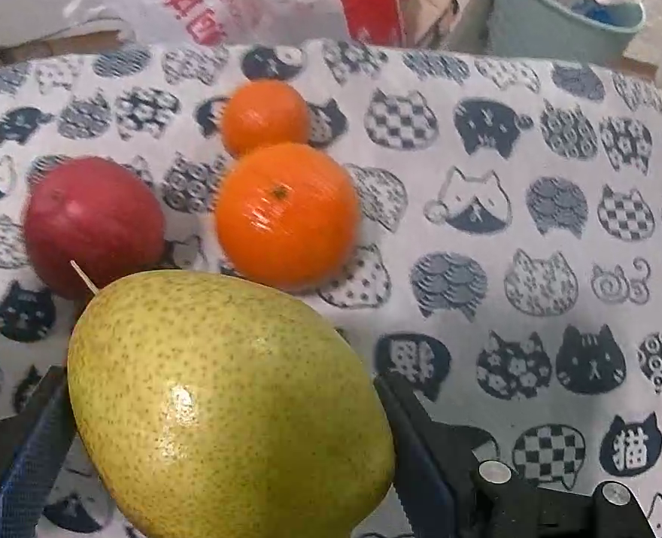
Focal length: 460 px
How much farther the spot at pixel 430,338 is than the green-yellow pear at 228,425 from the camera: 14 centimeters.
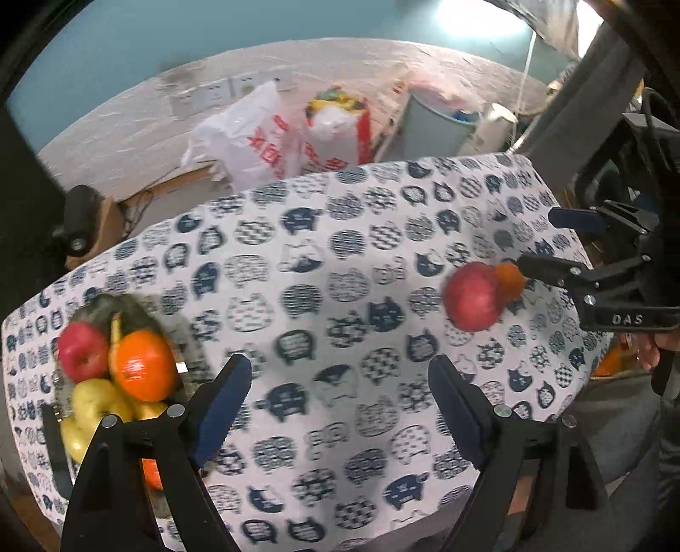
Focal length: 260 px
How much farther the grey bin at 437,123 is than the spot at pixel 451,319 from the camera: 35 centimeters.
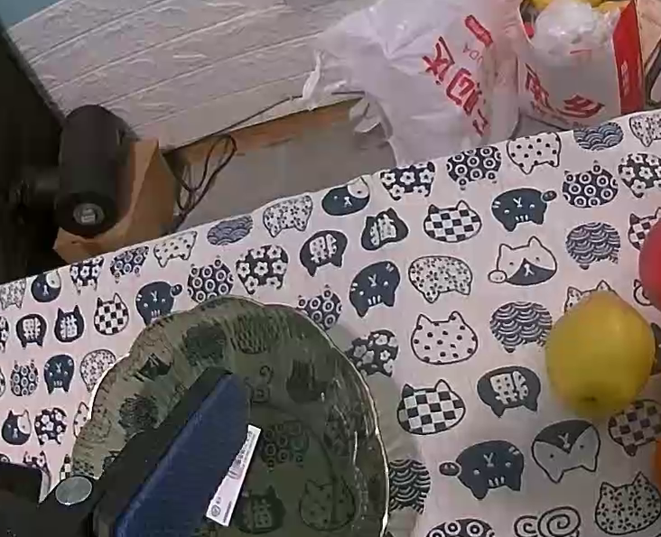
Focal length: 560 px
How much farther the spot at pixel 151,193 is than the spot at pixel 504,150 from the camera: 57 centimeters.
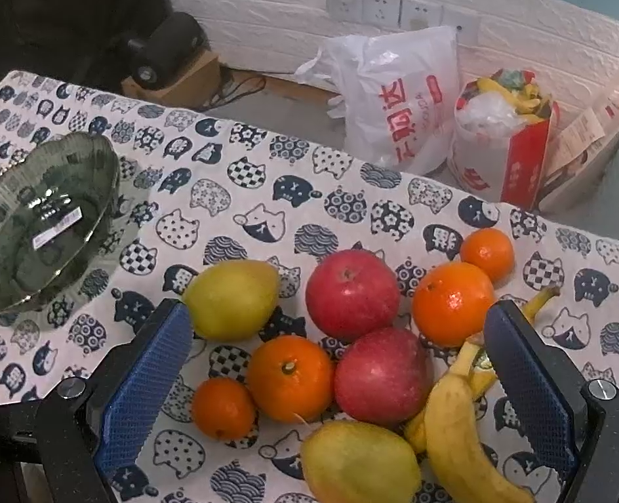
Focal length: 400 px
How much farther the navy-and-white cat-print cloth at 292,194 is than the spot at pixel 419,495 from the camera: 13 centimeters.
